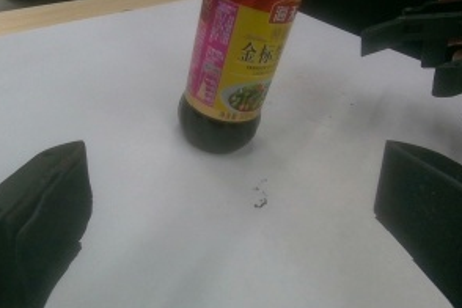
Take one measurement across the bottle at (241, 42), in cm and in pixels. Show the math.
Actual size: about 5.6 cm
Edges: (199, 28), (281, 56)
Size in pixels = sqrt((281 - 199)^2 + (56 - 28)^2) = 87 px
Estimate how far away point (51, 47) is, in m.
0.338
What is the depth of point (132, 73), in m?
0.334
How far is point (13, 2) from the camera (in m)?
1.834
